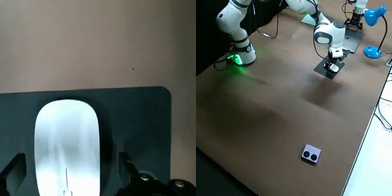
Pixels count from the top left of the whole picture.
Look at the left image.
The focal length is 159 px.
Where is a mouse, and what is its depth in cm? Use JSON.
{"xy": [66, 139], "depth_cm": 14.0}
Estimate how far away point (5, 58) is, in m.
0.154
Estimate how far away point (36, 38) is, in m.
0.150
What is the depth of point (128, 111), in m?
0.151
